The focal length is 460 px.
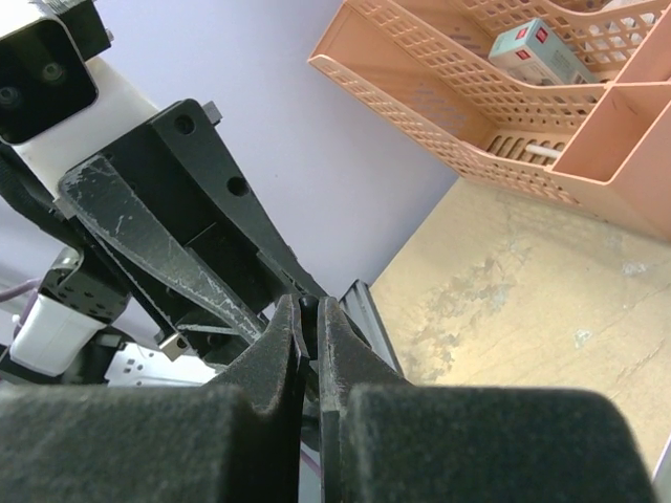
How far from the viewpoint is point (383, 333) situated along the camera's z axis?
0.636 metres

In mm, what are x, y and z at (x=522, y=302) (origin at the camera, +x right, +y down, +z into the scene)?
(186, 51, 461)

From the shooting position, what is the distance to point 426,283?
614 mm

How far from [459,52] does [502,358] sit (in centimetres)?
31.5

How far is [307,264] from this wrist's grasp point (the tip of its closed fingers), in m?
0.590

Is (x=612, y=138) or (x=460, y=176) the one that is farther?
(x=460, y=176)

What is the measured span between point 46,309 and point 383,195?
48.0 cm

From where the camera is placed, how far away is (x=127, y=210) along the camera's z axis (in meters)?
0.167

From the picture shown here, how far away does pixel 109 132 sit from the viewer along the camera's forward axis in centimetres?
18.5

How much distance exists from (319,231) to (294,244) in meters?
0.046

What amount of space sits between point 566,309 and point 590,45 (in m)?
0.274

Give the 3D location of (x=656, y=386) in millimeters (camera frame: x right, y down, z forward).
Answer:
(223, 94, 322)

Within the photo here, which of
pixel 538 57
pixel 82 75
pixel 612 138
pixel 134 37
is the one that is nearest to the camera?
pixel 82 75

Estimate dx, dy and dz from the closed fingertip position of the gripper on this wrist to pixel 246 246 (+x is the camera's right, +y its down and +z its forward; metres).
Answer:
(-0.026, -0.019, 0.027)

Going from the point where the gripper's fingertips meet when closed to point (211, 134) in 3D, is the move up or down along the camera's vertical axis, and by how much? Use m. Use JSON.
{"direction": "up", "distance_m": 0.065}

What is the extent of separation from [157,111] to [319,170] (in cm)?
47.5

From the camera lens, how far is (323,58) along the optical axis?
0.505 m

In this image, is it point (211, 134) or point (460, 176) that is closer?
point (211, 134)

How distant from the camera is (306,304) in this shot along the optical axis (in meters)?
0.134

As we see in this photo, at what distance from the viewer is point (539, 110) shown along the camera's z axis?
50.9cm

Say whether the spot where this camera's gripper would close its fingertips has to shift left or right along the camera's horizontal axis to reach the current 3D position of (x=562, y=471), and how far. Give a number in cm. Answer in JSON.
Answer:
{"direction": "right", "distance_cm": 2.4}

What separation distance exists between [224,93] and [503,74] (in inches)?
13.46

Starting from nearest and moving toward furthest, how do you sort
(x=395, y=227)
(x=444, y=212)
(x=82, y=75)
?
(x=82, y=75) < (x=444, y=212) < (x=395, y=227)

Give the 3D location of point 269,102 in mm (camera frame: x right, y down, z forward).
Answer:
(-89, -200, 610)

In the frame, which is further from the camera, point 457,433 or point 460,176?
point 460,176

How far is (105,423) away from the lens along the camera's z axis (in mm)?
32

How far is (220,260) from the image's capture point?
17.8 centimetres
